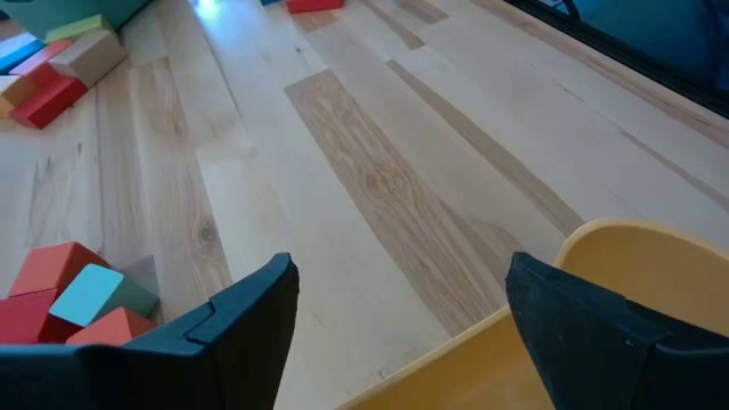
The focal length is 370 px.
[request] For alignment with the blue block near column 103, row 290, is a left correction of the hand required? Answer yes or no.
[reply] yes
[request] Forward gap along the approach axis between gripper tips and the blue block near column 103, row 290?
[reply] 0.069 m
